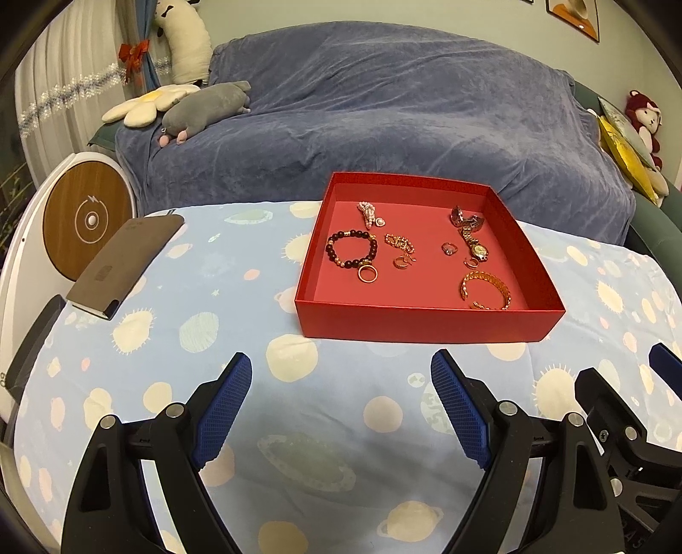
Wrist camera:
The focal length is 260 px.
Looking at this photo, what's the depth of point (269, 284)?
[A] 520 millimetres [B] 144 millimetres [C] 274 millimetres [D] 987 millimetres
[C]

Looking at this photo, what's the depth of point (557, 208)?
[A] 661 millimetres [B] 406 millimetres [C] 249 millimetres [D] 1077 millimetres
[A]

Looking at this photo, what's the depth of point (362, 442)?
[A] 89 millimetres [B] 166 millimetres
[B]

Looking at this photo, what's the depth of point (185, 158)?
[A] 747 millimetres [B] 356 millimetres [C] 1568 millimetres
[A]

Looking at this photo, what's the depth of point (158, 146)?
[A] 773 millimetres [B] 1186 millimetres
[A]

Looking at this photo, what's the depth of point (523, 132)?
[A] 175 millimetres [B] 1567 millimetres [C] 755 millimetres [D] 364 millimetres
[C]

